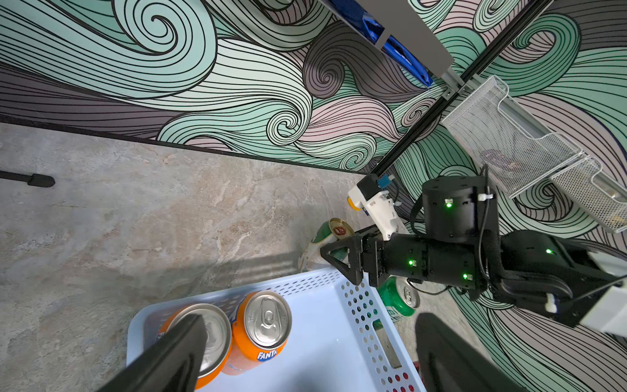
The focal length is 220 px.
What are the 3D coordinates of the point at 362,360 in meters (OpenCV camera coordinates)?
(0.093, 0.262, 0.381)

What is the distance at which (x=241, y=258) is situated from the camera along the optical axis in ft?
1.25

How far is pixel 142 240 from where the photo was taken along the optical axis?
1.040ft

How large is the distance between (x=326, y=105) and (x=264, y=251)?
386 millimetres

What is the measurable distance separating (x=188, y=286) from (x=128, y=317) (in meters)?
0.07

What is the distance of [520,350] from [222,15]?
3.291 ft

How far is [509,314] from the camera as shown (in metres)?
0.61

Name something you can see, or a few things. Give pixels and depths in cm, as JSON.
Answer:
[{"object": "corner orange can", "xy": [218, 334], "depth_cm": 20.0}]

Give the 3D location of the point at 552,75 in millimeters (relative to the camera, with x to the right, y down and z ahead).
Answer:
(613, -293, 552)

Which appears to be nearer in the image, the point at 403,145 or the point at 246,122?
the point at 246,122

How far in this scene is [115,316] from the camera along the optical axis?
25.6cm

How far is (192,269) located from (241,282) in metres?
0.08

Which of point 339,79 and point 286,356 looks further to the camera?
point 339,79

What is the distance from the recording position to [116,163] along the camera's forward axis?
0.36m

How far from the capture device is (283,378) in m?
0.30

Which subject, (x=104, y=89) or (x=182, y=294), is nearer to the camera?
(x=182, y=294)

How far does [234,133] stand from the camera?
20.63 inches

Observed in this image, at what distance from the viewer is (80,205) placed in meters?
0.30
